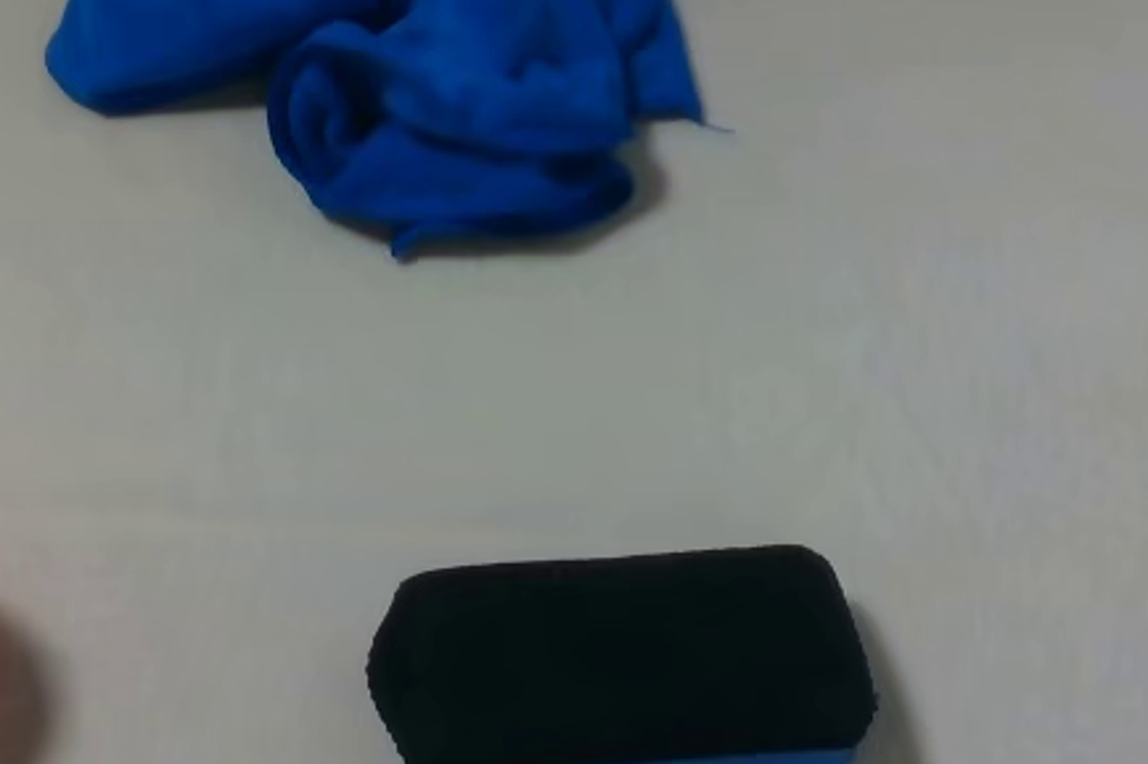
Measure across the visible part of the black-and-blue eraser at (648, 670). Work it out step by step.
Actual span: about 12.2 cm
Endpoints: (371, 695), (866, 651)
Span in pixels = sqrt((866 - 371)^2 + (695 - 651)^2) = 497 px
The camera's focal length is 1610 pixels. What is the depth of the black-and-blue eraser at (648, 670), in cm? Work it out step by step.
Depth = focal length * actual span / span in pixels = 1610 * 12.2 / 497 = 39.5 cm
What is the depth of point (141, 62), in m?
0.539
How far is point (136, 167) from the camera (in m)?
0.536
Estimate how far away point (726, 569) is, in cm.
41.1
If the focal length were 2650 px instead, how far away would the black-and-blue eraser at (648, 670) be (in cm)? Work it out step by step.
Depth = focal length * actual span / span in pixels = 2650 * 12.2 / 497 = 65.1 cm
